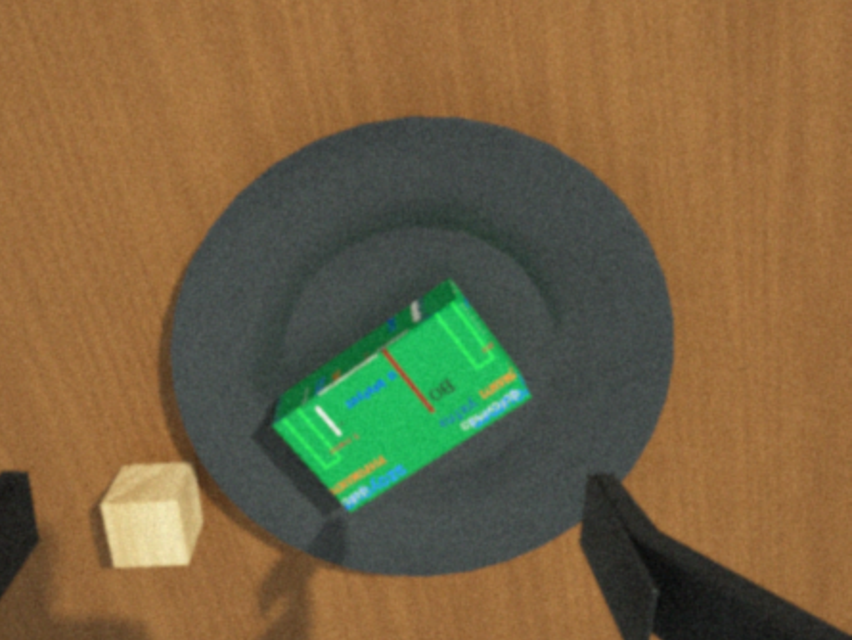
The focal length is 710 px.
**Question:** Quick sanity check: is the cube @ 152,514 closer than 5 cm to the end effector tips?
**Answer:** No

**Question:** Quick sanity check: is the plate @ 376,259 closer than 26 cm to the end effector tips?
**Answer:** Yes

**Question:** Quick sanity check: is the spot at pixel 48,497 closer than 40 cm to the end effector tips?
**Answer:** Yes

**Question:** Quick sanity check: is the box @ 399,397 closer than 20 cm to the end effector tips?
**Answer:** Yes

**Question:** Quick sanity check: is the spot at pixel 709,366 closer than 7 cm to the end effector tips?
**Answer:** No

